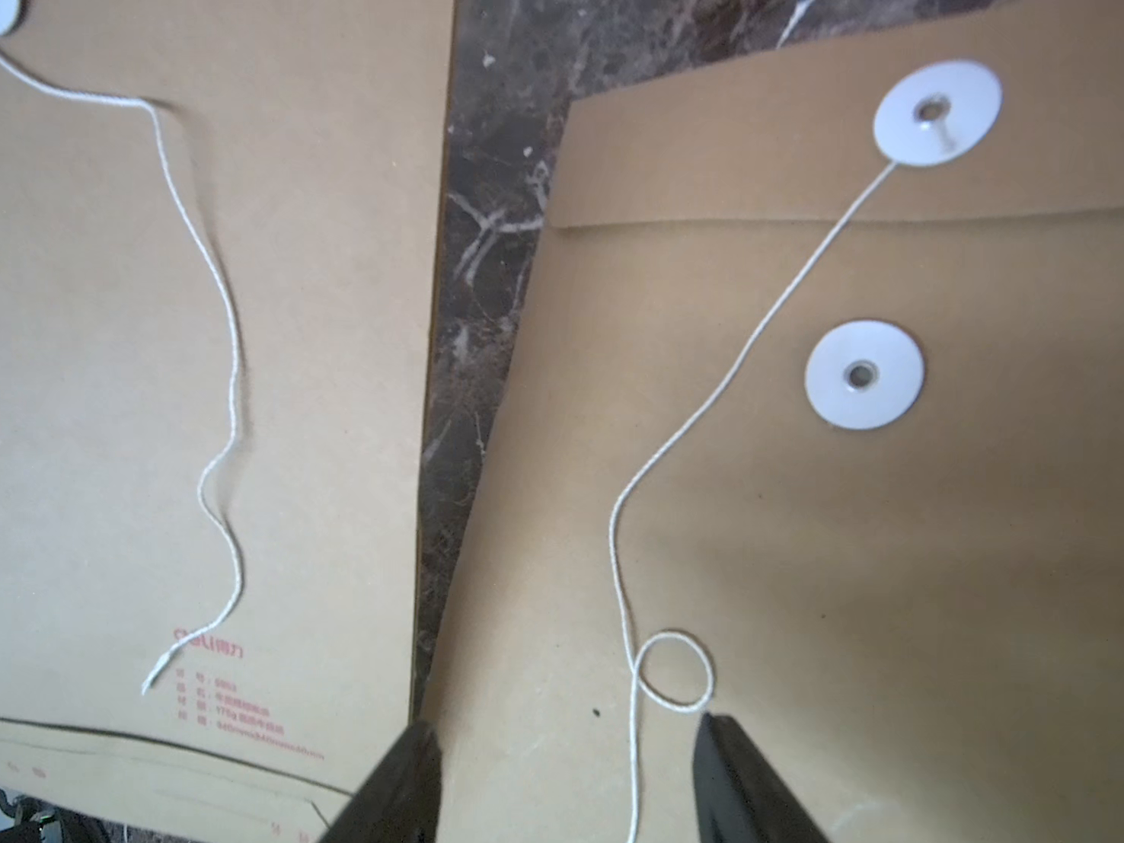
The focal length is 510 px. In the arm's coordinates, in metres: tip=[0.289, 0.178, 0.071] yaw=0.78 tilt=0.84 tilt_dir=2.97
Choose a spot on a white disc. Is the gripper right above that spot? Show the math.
White disc: at (863, 369)
Where the gripper would land: (683, 685)
Offset right in the image ≈ 0.051 m
Offset up in the image ≈ 0.075 m
Image right, in the arm's axes = (cos(yaw), sin(yaw)) = (cos(0.78), sin(0.78)) = (0.711, 0.703)
Image up, in the arm's axes = (-sin(yaw), cos(yaw)) = (-0.703, 0.711)
Move = offset right · image right + offset up · image up = 0.051 · (0.711, 0.703) + 0.075 · (-0.703, 0.711) = (-0.016, 0.089) m
New position = tip + move = (0.289, 0.178) + (-0.016, 0.089) = (0.273, 0.267) m
Length of the move = √((-0.016)² + 0.089²) = 0.090 m
Lined up (within 0.02 m)? 0.090 ≥ 0.02, so no
